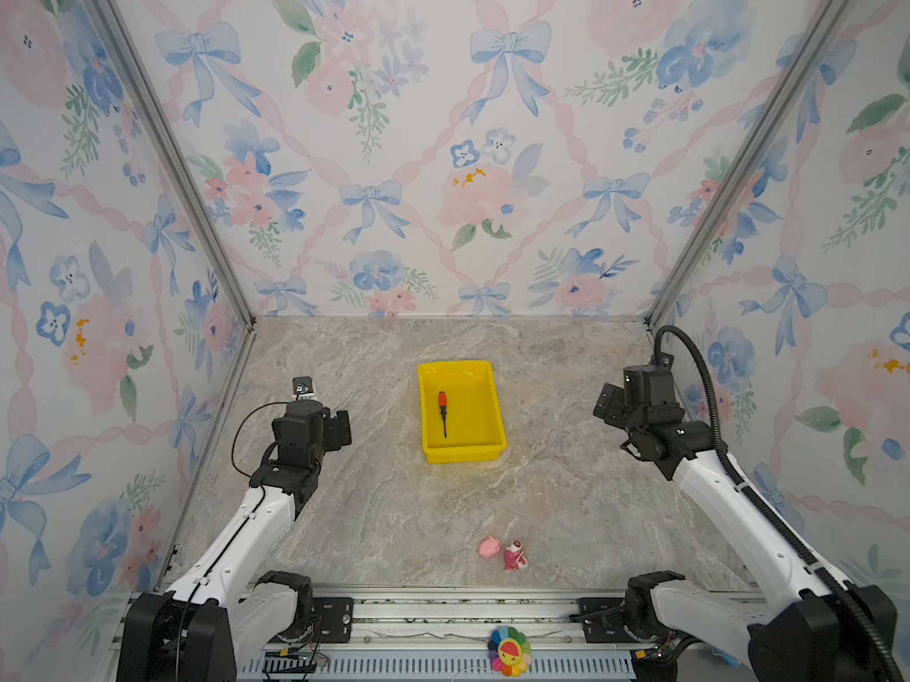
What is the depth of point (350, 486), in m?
0.915
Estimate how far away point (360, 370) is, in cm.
111.3
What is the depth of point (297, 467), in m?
0.651
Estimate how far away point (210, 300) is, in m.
1.080
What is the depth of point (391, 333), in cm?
119.0
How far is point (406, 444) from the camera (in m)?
0.978
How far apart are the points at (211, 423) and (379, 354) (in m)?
0.457
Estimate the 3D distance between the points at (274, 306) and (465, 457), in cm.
71.1
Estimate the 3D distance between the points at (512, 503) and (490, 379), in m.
0.282
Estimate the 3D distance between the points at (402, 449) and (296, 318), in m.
0.524
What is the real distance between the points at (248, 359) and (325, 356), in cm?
20.7
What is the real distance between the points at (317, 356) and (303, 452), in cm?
53.6
